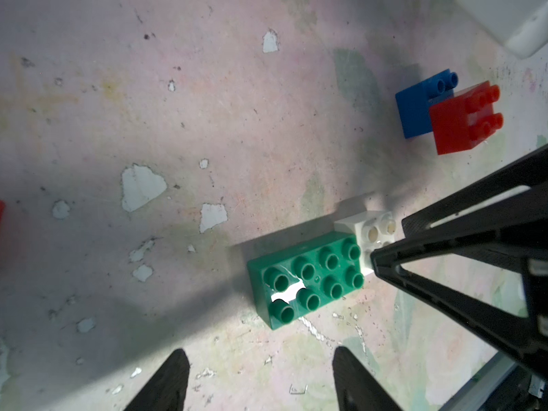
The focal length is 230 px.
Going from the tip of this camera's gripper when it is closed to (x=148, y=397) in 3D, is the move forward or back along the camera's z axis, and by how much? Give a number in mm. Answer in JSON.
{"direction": "back", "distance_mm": 30}

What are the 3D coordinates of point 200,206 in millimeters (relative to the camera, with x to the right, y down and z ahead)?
(-37, 1, 112)

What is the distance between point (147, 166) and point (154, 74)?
39mm

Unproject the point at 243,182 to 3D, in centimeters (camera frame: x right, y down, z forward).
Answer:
(-1.7, -1.1, 12.2)

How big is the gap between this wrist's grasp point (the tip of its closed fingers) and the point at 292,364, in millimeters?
63

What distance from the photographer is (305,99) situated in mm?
138

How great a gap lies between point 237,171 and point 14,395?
5.02 inches

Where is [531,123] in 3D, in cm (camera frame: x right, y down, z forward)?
(27.2, -8.1, 26.8)

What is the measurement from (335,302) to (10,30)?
196mm

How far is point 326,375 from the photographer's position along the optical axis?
15.2cm

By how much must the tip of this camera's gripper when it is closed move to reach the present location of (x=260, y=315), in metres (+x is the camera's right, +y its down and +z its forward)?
(-0.002, 0.001, 0.032)

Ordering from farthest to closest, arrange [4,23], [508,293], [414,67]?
[508,293]
[414,67]
[4,23]

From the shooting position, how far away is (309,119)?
0.140m

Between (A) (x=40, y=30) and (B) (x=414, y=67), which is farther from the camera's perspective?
(B) (x=414, y=67)

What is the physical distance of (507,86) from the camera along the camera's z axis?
9.46 inches

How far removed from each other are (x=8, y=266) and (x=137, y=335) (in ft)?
0.182

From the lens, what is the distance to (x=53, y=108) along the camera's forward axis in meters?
0.087

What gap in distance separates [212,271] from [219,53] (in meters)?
0.102

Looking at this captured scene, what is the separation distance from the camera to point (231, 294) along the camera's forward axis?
0.396ft

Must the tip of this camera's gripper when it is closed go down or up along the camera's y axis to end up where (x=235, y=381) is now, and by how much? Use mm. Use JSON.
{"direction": "down", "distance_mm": 37}

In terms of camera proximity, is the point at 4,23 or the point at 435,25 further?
the point at 435,25

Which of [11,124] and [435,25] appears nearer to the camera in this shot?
[11,124]

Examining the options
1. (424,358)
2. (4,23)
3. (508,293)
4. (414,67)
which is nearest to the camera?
(4,23)

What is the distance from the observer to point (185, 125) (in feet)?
0.356

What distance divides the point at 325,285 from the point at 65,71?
146 mm

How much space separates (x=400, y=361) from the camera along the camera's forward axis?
0.187 m

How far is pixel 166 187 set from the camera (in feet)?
0.346
